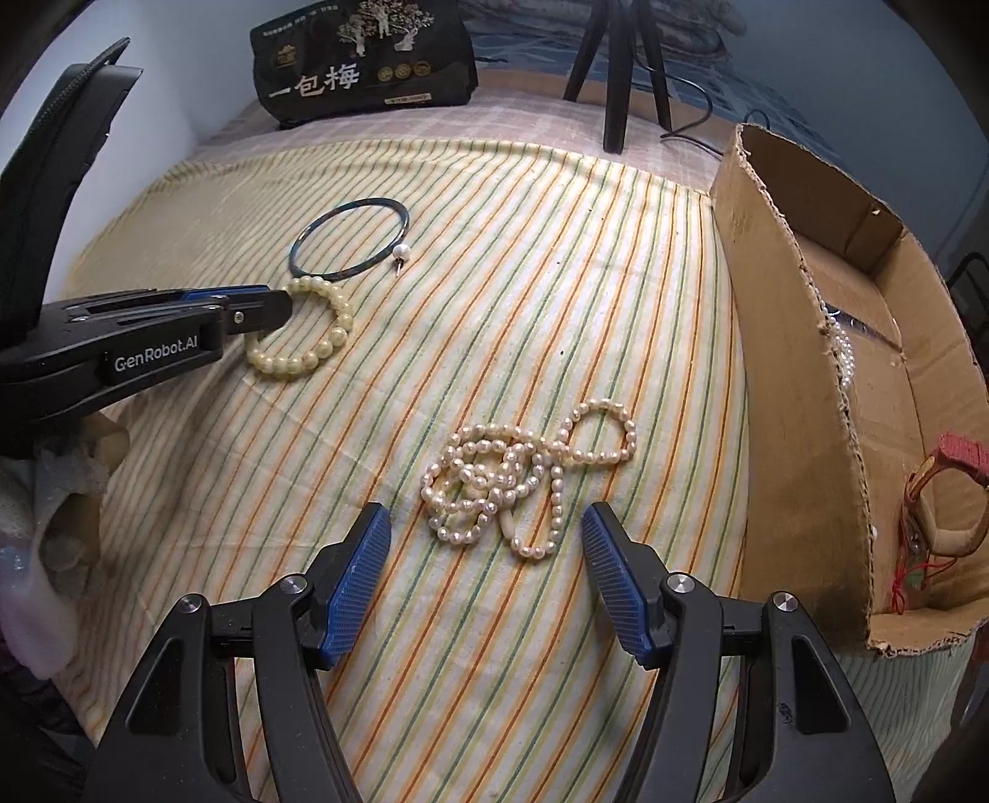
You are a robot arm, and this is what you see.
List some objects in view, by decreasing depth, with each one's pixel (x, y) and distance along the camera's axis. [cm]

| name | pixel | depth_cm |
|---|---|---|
| pearl necklace | [282, 367] | 14.3 |
| pearl necklace | [482, 470] | 12.1 |

